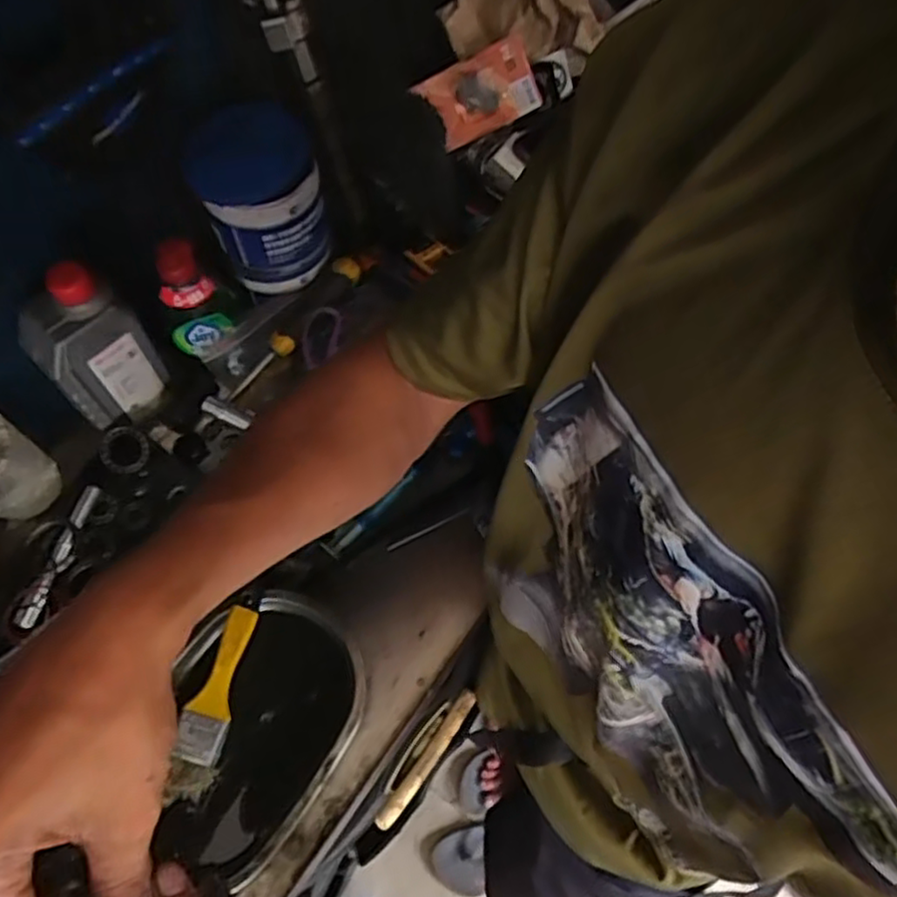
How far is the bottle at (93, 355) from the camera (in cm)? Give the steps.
Opposite edges: (46, 273), (160, 402)
Real size parallel to the image plane ≈ 14.4 cm
Size in pixels = √((160 - 46)² + (402 - 273)²) = 172 px
Focal length ≈ 690 px
Distance from the camera = focal length × real size / size in pixels = 690 × 14.4 / 172 = 57.8 cm
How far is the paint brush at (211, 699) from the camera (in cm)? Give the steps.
Opposite edges: (236, 604), (184, 798)
Real size parallel to the image plane ≈ 15.6 cm
Size in pixels = √((236 - 184)² + (798 - 604)²) = 201 px
Distance from the camera = focal length × real size / size in pixels = 690 × 15.6 / 201 = 53.6 cm
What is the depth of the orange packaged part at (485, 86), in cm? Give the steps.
Opposite edges: (413, 93), (519, 37)
Real size parallel to the image plane ≈ 12.7 cm
Size in pixels = √((519 - 413)² + (93 - 37)²) = 120 px
Distance from the camera = focal length × real size / size in pixels = 690 × 12.7 / 120 = 73.0 cm
